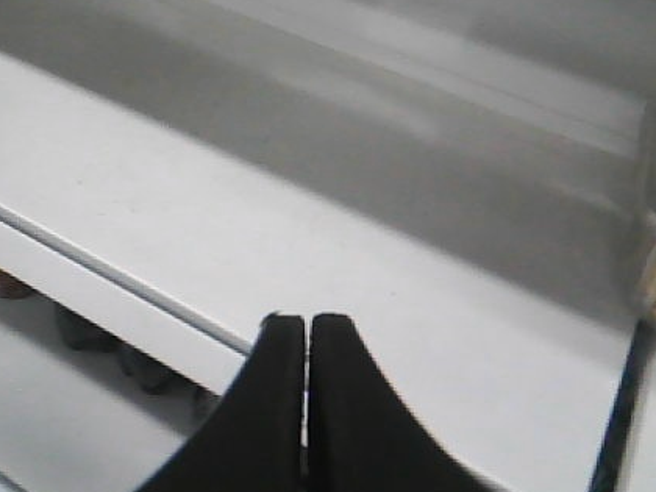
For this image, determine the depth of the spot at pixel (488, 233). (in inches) 20.3
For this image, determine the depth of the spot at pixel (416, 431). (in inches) 3.4
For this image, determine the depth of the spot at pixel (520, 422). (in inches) 15.6
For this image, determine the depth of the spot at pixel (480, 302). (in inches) 18.1
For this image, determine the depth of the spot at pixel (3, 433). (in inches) 27.2
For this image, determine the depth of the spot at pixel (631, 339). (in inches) 18.2
